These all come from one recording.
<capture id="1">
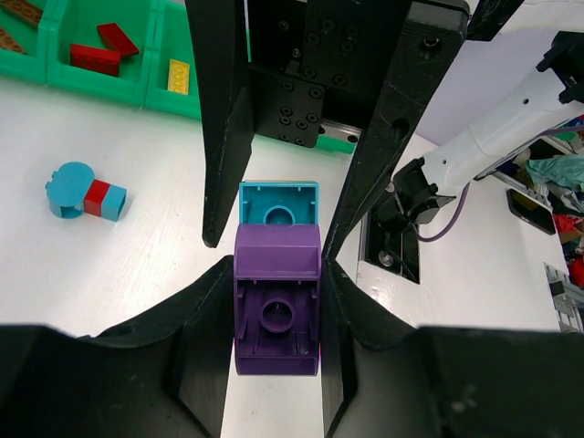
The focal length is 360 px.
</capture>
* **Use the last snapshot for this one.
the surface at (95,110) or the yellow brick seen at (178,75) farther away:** yellow brick seen at (178,75)
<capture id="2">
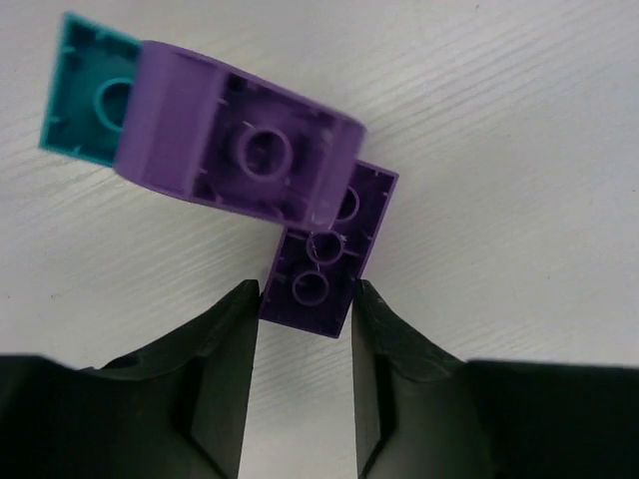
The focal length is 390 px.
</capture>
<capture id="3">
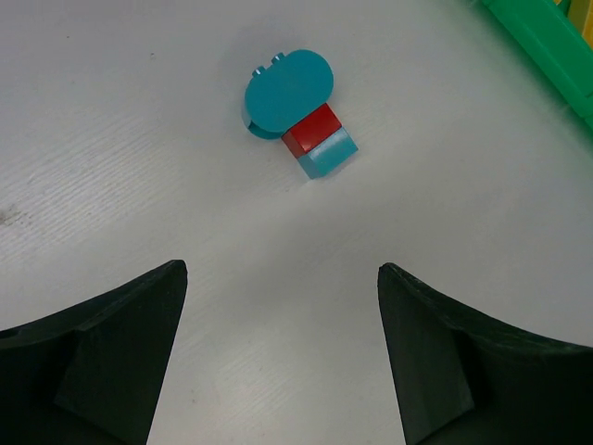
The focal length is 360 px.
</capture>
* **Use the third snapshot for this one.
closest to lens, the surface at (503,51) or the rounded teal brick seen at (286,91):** rounded teal brick seen at (286,91)
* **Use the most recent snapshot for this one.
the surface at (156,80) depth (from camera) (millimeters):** 242
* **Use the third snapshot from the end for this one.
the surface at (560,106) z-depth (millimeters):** 384
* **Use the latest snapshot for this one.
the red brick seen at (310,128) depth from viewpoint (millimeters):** 236
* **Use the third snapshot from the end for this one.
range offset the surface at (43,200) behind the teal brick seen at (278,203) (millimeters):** 273
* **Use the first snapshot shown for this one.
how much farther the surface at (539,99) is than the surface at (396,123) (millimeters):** 251
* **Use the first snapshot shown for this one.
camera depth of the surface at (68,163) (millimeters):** 418
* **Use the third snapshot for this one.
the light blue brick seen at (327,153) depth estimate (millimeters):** 239
